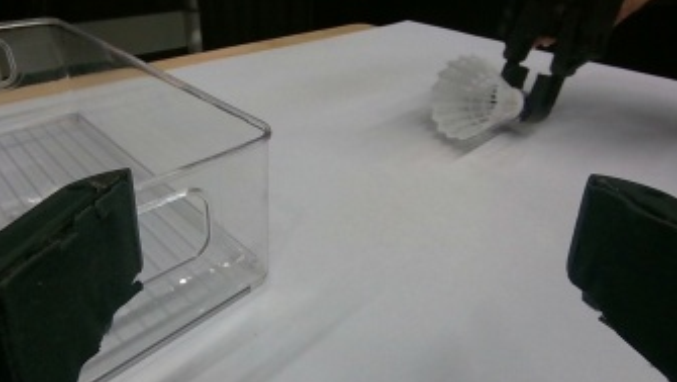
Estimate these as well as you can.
Q: At what distance from the camera does the surface at 455,352 appear?
A: 18.8 centimetres
Q: Determine whether the surface at 607,1 is located at a distance greater than 58 centimetres from the camera.
A: No
Q: Need depth of the surface at 609,332 from the camera.
A: 20.3 centimetres
